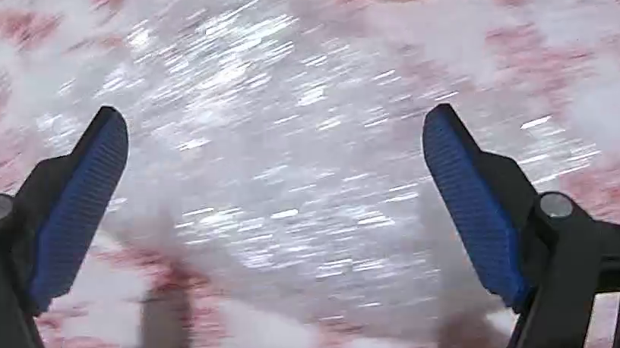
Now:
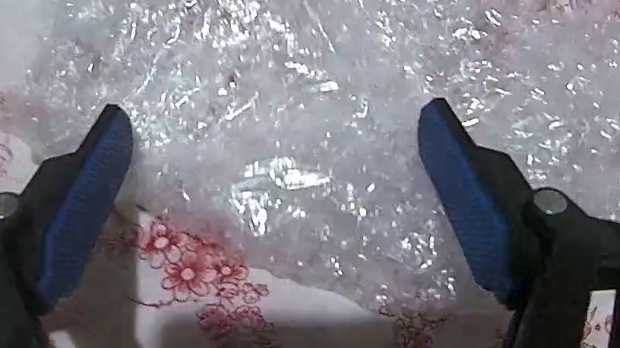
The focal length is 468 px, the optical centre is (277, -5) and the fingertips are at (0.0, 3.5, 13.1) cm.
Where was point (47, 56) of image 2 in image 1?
[77, 125]
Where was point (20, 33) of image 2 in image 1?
[57, 108]
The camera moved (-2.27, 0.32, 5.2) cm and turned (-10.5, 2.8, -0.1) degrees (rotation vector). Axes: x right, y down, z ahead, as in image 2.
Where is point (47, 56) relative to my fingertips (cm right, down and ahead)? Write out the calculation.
In image 1: (77, 125)
Lens distortion: too large to triangulate
Depth by eye: about 13.7 cm
Right of the camera: about -7.4 cm
Down from the camera: about 2.0 cm
From the fingertips = (right, down, depth) - fingertips = (-7.4, 2.0, 13.7) - (0.0, 3.5, 13.1) = (-7.4, -1.5, 0.6) cm
Is that point where the fingertips would close? no
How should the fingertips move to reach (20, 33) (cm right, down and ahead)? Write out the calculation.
In image 1: (57, 108)
Lens distortion: noticeable, but triangulation still works here
With the camera's turn undone = (57, 108) rotated by (10.5, -2.8, 0.1) degrees = (35, 21)
Shift in x = 35 - 20 = 15 px
Pixels from centre = 35 - 277 = -242 px
Depth = (focal length * move right - pixels from centre * move ahead) / shift = (468 * (-2.27) - (-242) * 5.2) / 15 = (-1062.36 - (-1258.4)) / 15 = 196.04 / 15 = 13.1 cm
Right of the camera: about -8.1 cm
Down from the camera: about 1.2 cm
From the fingertips = (right, down, depth) - fingertips = (-8.1, 1.2, 13.1) - (0.0, 3.5, 13.1) = (-8.1, -2.3, 0.0) cm
Is that point where the fingertips would close? no
